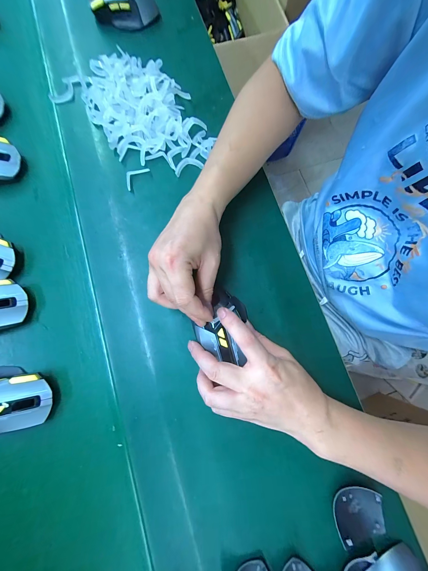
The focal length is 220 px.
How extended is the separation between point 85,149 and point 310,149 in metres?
1.102

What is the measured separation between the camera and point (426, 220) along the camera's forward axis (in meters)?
0.236

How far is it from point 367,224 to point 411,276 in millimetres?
84

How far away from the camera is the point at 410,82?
0.192 metres

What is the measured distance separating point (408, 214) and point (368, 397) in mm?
994

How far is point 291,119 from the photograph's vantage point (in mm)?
279

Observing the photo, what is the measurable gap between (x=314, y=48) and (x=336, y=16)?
0.028m

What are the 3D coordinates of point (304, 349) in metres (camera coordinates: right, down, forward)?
(0.118, 0.083, 0.285)

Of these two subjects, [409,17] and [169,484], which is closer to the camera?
[409,17]

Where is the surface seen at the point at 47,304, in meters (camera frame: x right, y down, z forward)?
(-0.238, 0.027, 0.311)

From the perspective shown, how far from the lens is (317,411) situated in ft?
0.755

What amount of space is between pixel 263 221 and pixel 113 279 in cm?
24.1

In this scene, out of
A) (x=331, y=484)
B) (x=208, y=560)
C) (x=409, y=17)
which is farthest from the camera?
(x=331, y=484)

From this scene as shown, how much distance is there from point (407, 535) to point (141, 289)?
1.499ft

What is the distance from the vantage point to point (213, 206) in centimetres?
25.7

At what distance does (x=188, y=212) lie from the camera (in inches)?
9.85

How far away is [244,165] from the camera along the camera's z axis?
0.281 meters

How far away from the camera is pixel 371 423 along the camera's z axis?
0.773ft

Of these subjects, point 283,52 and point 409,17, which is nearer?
point 409,17

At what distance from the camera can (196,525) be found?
251mm

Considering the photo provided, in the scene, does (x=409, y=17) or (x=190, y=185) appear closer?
(x=409, y=17)

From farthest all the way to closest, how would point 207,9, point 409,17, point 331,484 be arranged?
point 207,9
point 331,484
point 409,17

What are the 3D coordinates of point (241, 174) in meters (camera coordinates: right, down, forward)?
(0.036, -0.146, 0.287)
